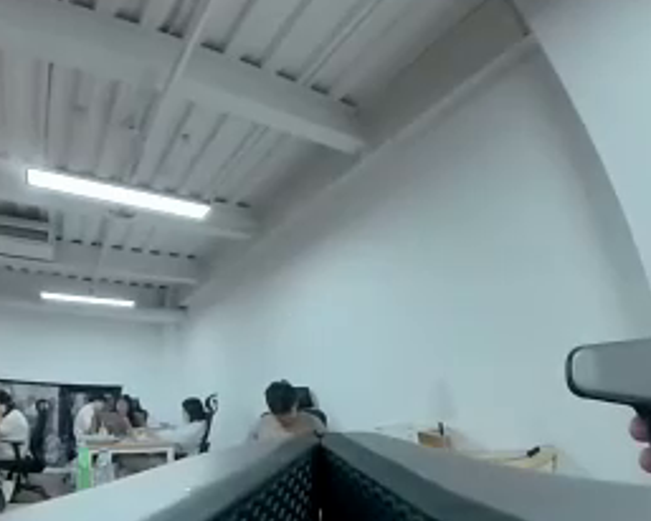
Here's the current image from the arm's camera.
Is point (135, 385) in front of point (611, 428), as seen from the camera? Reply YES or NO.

NO

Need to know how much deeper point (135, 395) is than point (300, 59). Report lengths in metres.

2.63

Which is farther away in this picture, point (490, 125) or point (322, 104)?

point (322, 104)

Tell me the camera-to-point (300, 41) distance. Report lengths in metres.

2.06

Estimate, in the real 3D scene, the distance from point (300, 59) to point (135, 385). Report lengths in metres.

4.70

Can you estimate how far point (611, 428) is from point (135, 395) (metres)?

5.30

